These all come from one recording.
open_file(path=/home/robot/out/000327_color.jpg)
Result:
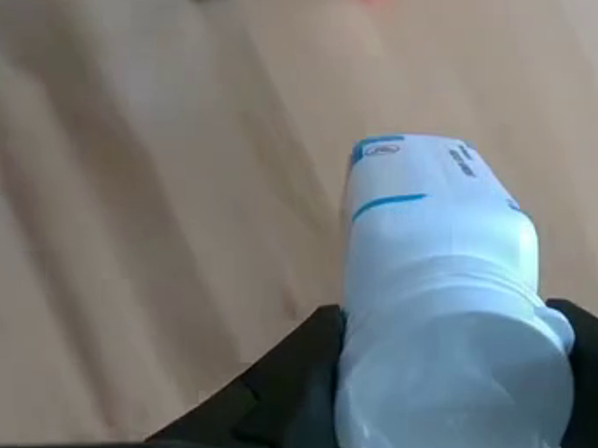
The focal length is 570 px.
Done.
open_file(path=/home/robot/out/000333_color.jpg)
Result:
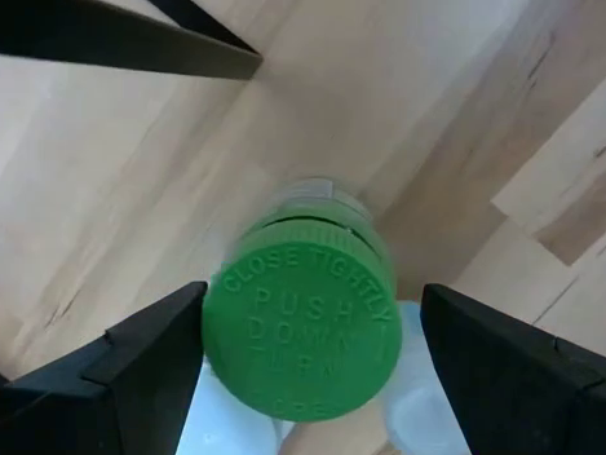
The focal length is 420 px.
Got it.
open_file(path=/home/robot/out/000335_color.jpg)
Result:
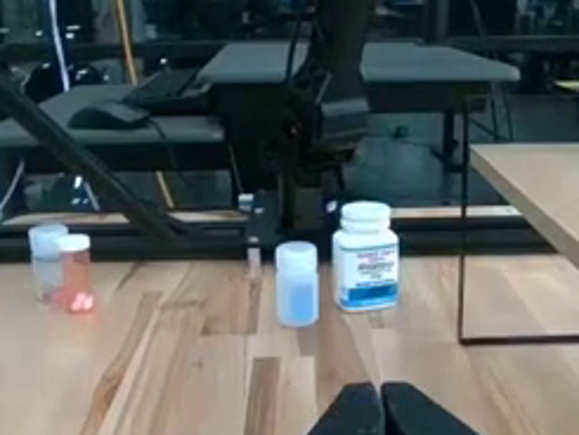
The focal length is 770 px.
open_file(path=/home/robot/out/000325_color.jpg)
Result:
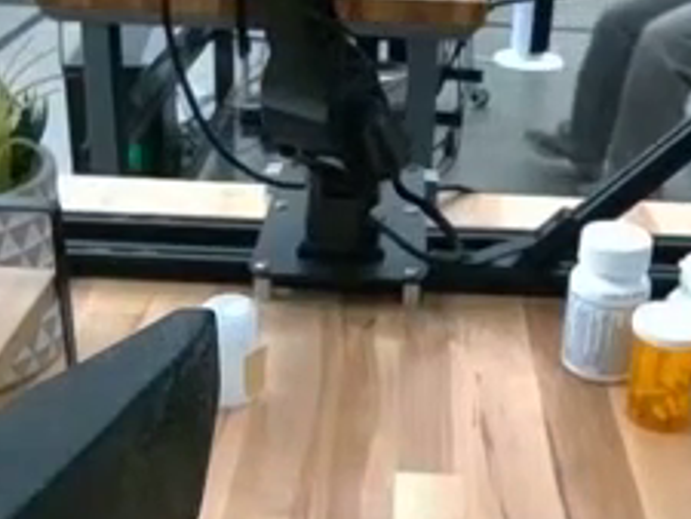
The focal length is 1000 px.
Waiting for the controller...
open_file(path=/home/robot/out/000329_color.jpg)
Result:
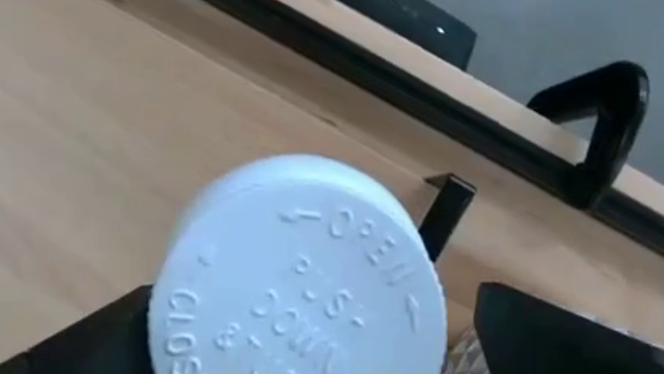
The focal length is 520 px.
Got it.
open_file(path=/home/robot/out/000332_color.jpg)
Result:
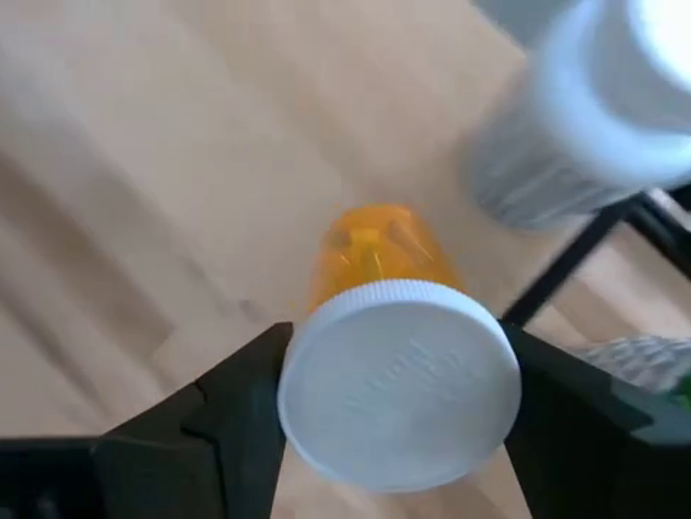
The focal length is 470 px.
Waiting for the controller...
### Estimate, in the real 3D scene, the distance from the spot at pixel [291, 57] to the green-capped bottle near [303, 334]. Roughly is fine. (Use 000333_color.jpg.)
5 in

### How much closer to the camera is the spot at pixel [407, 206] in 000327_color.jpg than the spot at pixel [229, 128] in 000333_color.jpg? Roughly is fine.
3 in

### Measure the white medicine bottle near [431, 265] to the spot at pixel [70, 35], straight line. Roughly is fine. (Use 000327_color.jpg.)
14 in

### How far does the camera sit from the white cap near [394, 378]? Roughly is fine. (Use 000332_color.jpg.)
3 in

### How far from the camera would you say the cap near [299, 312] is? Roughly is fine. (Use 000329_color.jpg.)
4 in

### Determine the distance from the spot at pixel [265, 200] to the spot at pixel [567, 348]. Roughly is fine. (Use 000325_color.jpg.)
12 in

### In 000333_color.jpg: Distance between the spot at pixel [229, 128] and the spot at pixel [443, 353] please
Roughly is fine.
5 in

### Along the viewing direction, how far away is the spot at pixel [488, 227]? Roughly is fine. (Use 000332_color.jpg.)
9 in

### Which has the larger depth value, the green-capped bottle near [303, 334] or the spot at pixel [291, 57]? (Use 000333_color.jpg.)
The spot at pixel [291, 57]

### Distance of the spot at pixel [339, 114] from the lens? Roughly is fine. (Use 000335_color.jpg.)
28 in

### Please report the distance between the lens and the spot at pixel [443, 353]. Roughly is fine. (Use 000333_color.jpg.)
4 in

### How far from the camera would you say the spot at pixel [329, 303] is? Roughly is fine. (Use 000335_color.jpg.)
25 in

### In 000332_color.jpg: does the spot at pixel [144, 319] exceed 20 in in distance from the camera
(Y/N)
N

